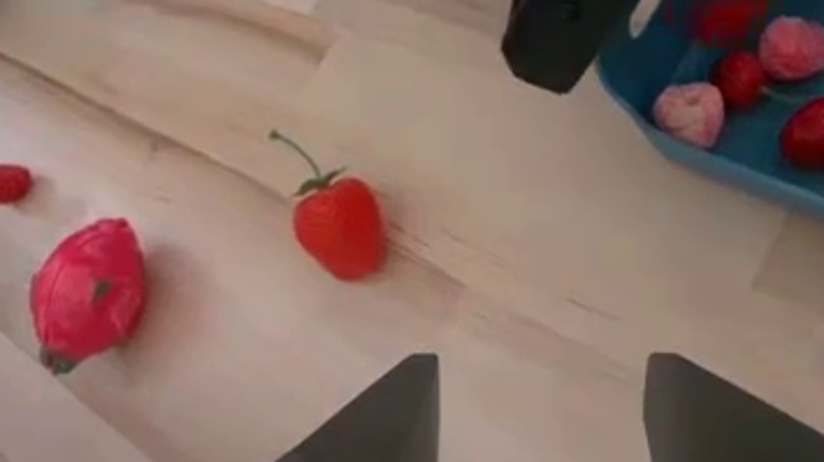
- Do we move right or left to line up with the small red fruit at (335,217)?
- Left
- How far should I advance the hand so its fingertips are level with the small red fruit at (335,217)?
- About 8.1 in
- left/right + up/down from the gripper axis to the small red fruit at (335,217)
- Left by 2.9 in, down by 1.7 in
